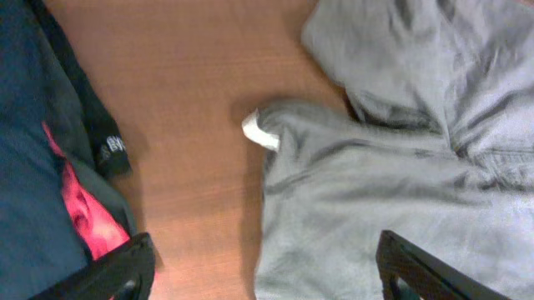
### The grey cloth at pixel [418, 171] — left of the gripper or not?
no

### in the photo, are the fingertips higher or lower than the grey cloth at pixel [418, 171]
lower

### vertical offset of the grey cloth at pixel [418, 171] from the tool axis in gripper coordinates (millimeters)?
down: 120 mm

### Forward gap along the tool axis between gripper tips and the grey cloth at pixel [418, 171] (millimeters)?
~256 mm

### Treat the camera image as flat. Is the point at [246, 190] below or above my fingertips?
above

